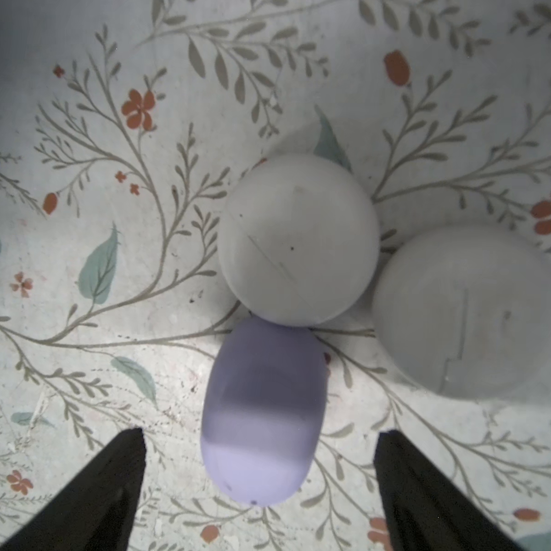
Q: Compute the distance from the fingertips to the lilac case at pixel (263,410).
Options: 2.3 centimeters | 1.1 centimeters | 4.6 centimeters
A: 1.1 centimeters
Q: Along the direction of approach, how far does the white case at pixel (296,239) lie ahead of the tips?
A: 1.9 centimeters
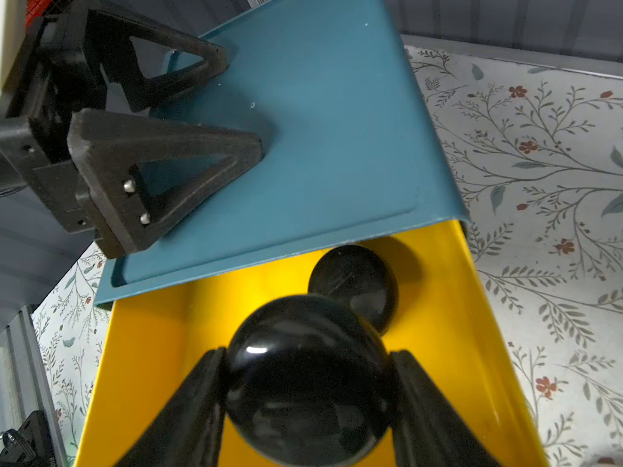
Q: Compute the distance from the fingertips to the black earphone case at pixel (306,397).
A: 1.5 centimeters
Q: Along the direction of approach, how far does the yellow drawer at pixel (152,350) lie ahead of the tips?
Options: 9.0 centimeters | 13.6 centimeters | 6.0 centimeters | 4.0 centimeters
A: 6.0 centimeters
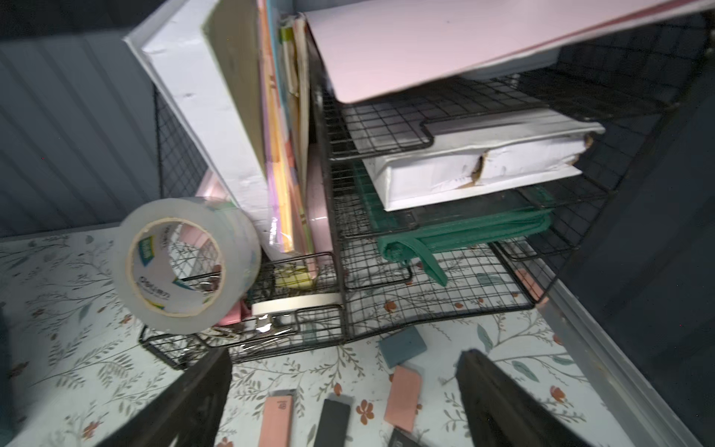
Q: Compute the distance from the fingertips to the black chip at pixel (333,422).
Options: 16.8 centimeters | 25.9 centimeters | 11.0 centimeters | 39.8 centimeters
A: 16.8 centimeters
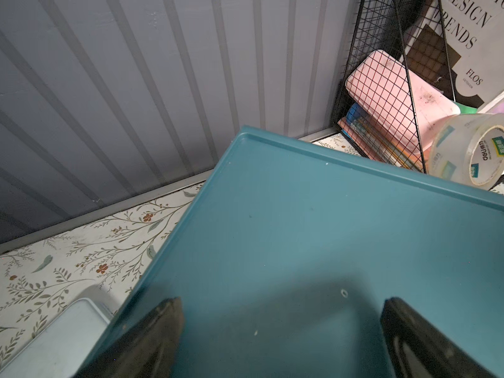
Q: Compute the distance from the fingertips to the pale grey-blue case at pixel (59,337).
Options: 32.9 centimeters | 55.6 centimeters
A: 32.9 centimeters
